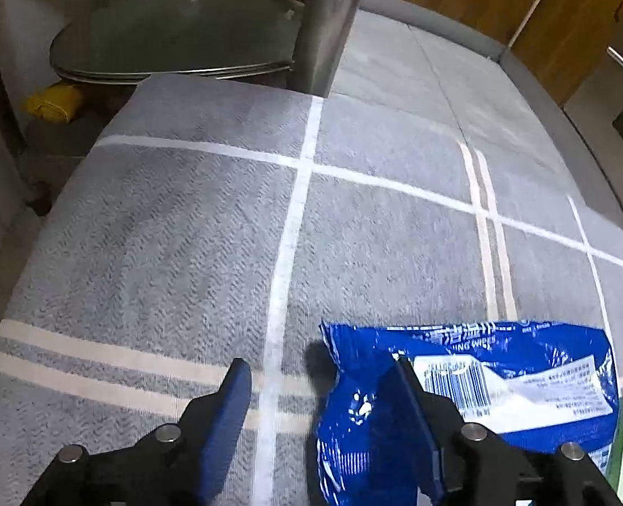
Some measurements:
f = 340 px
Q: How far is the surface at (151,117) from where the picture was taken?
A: ~0.186 m.
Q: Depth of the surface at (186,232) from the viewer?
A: ~0.149 m.
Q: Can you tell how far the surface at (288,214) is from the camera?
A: ~0.168 m.
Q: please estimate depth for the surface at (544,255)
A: ~0.205 m.
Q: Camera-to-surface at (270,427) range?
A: ~0.114 m.
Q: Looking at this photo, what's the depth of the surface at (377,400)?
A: ~0.112 m.
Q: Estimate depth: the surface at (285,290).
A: ~0.145 m.
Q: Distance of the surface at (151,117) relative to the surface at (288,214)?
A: ~0.112 m.
